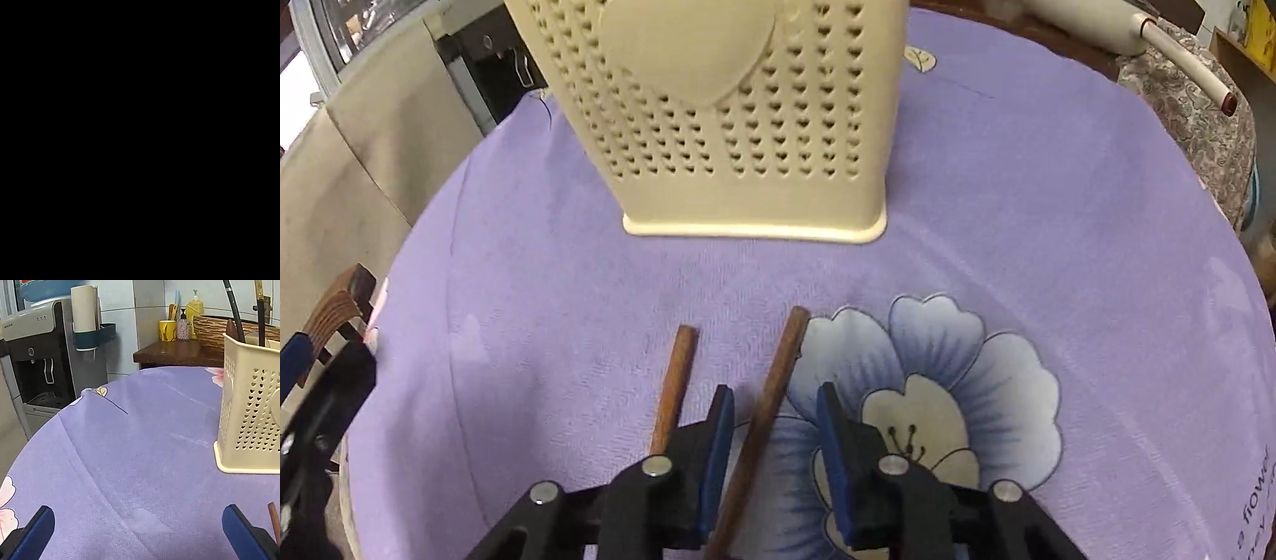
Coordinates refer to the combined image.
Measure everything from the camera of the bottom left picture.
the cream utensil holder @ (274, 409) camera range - 7 in.
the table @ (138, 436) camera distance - 12 in.
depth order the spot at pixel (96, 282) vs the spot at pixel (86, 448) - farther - The spot at pixel (96, 282).
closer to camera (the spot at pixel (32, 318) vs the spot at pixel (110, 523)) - The spot at pixel (110, 523).
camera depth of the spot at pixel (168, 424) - 13 in.
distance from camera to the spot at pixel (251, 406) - 7 in.
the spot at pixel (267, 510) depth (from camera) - 7 in.
